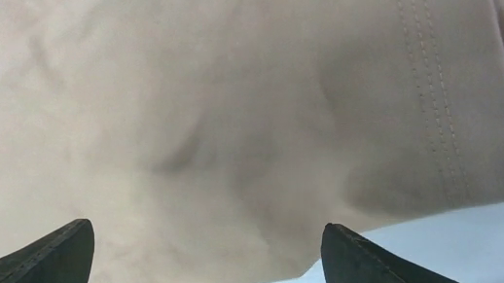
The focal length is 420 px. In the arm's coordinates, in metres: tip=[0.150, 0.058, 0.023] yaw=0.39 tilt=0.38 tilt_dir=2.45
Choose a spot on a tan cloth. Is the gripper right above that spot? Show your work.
Tan cloth: at (213, 96)
Spot straight below the gripper: (218, 191)
Gap right in the picture ≈ -0.001 m
Gap up in the picture ≈ 0.039 m
Picture right, in the arm's axes = (cos(yaw), sin(yaw)) = (cos(0.39), sin(0.39)) = (0.925, 0.380)
Picture up, in the arm's axes = (-sin(yaw), cos(yaw)) = (-0.380, 0.925)
Move = gap right × picture right + gap up × picture up = -0.001 × (0.925, 0.380) + 0.039 × (-0.380, 0.925) = (-0.016, 0.036) m
Target = tip + move = (0.150, 0.058) + (-0.016, 0.036) = (0.134, 0.094) m
Length of the move = √((-0.016)² + 0.036²) = 0.039 m
Lined up (within 0.02 m)? 0.039 ≥ 0.02, so no
